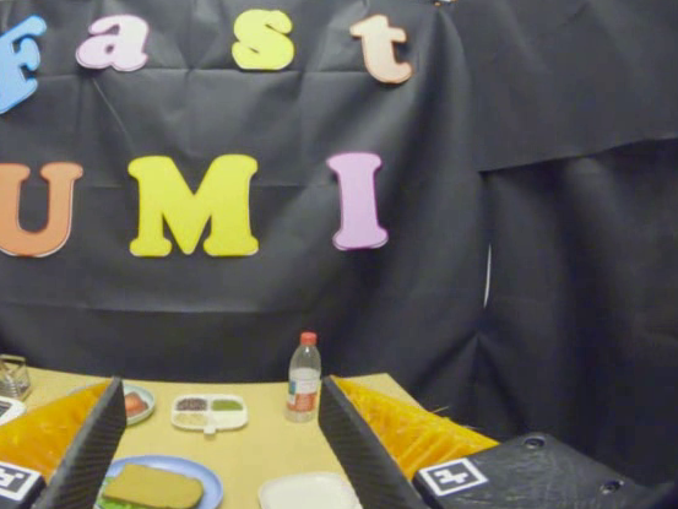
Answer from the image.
(1) Please tell me the depth of the spot at column 465, row 264 as seen from the camera. [cm] Roughly is fine. Just the number.
Solution: 118
(2) The blue plate seen at column 212, row 488 nearer to the lens than the divided white dish seen at column 209, row 412? Write 1 for yes and 0 for no.
Solution: 1
(3) Measure how far the small plate seen at column 137, row 402 and the divided white dish seen at column 209, row 412 are from each other. [cm] Roughly is fine. Just the number.
Solution: 16
(4) Work out how far the bare white tray seen at column 308, row 499 is from the camera's viewpoint. [cm] Roughly is fine. Just the number.
Solution: 50
(5) Let me check the distance from the spot at column 309, row 206 to the spot at column 63, row 298. [cm] Roughly is fine. Just the number.
Solution: 76
(6) How far back from the lens is the small plate seen at column 137, row 402? [cm] Roughly is fine. Just the number.
Solution: 72
